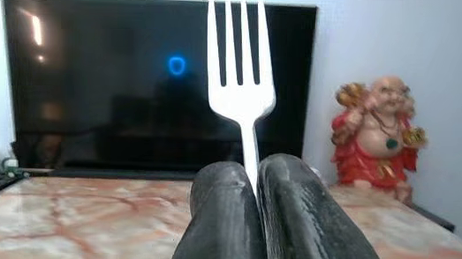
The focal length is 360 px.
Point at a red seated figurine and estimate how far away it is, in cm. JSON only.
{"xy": [374, 136], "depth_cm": 120.8}
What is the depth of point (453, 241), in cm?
58.9
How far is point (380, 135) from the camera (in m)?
1.20
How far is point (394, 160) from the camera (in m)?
1.25
